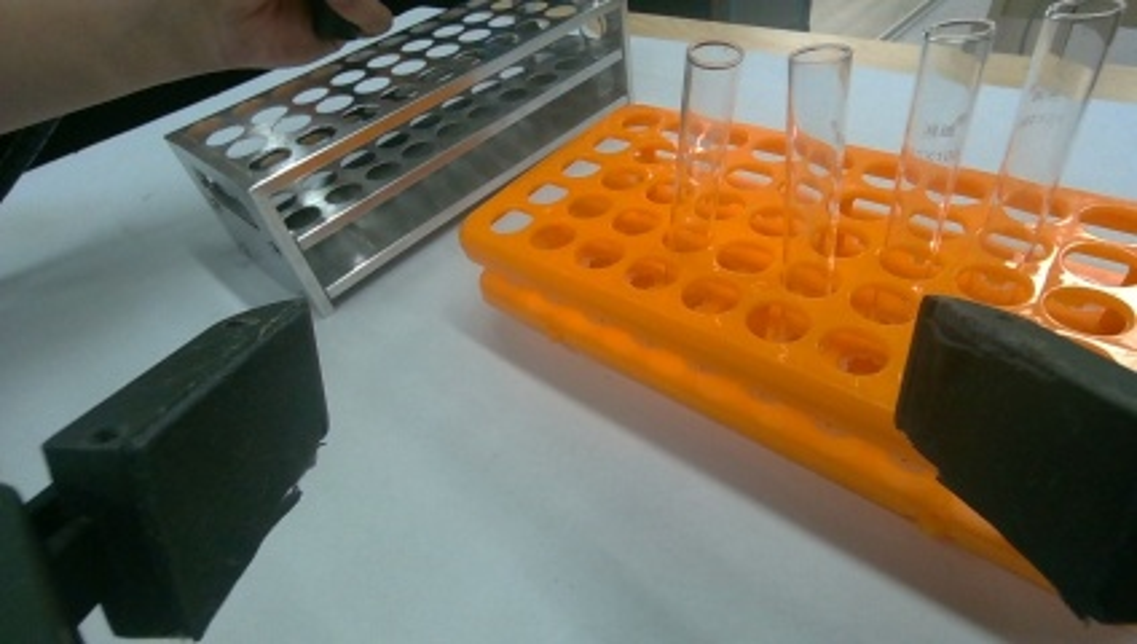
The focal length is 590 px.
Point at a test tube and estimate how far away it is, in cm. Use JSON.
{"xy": [821, 60], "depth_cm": 14.3}
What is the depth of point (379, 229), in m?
0.291
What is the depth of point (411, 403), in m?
0.236
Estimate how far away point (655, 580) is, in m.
0.172
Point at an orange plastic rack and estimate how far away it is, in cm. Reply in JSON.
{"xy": [779, 360], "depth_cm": 16.2}
